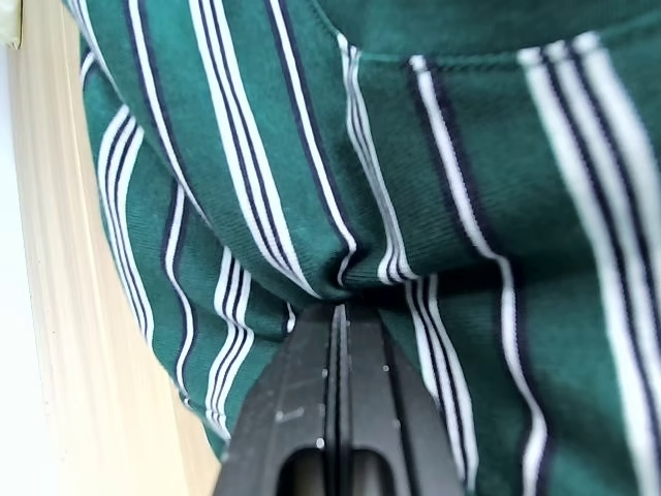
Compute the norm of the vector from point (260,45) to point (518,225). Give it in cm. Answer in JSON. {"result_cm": 7.0}
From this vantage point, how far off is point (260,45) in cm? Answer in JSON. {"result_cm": 7.3}
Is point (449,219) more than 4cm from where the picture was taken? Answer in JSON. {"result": true}
